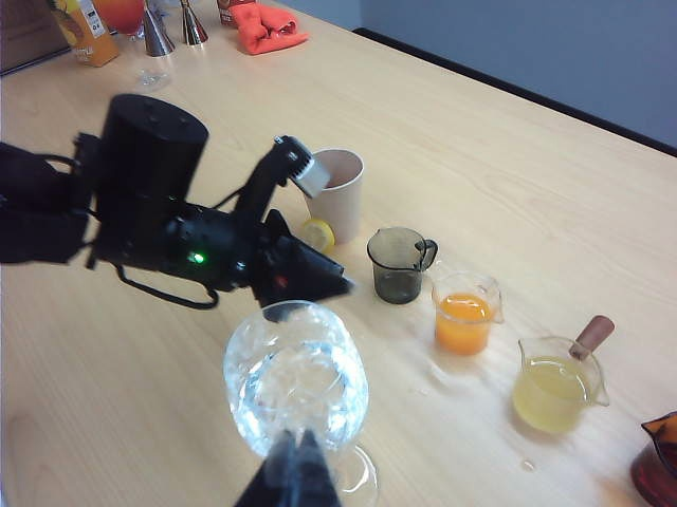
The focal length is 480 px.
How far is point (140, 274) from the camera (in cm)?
56.6
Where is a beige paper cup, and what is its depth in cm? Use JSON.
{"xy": [334, 206], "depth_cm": 51.4}
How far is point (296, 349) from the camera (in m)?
0.264
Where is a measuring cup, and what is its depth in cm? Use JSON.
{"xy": [400, 254], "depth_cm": 48.1}
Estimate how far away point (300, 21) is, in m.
1.036
